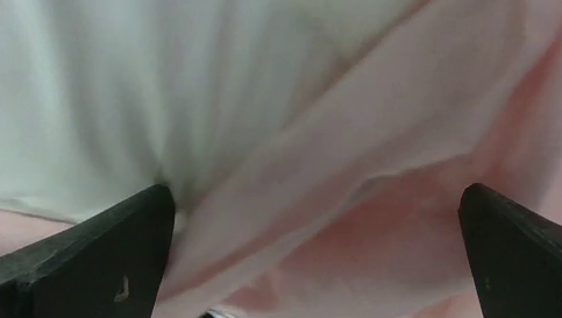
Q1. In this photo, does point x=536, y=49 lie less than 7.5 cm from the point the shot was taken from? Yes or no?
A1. no

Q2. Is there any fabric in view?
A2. Yes, there is.

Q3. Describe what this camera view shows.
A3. The view is a blurry close-up of soft material, with a pale whitish item at the upper left and folded pink cloth running diagonally across the rest. Two dark gripper fingers reach in from the lower left and lower right.

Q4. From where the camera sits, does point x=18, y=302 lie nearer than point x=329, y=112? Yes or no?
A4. yes

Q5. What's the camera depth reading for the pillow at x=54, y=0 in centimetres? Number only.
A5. 14.4

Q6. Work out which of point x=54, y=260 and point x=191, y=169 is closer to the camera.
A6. point x=54, y=260

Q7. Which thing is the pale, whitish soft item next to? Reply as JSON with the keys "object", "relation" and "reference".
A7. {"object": "pale whitish soft item", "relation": "next to", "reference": "pink cloth"}

